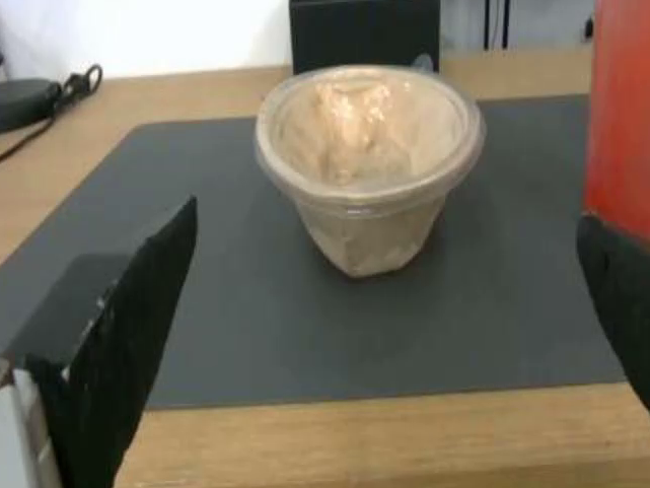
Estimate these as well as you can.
[request] Under 800 mm from the camera, point (32, 238)? (Y/N)
[reply] Y.
[request] Can you tell how far point (377, 123) is from the camera?
[reply] About 403 mm.
[request] In this photo, does point (537, 92) lie less than 1000 mm from the point the shot was taken from? (Y/N)
[reply] Y.
[request] From this vantage point, how far off is point (216, 194)?
[reply] About 435 mm.
[request] Tell me the distance between the camera and point (17, 261).
[reply] About 375 mm.
[request] what depth is point (352, 275) at
[reply] About 318 mm.
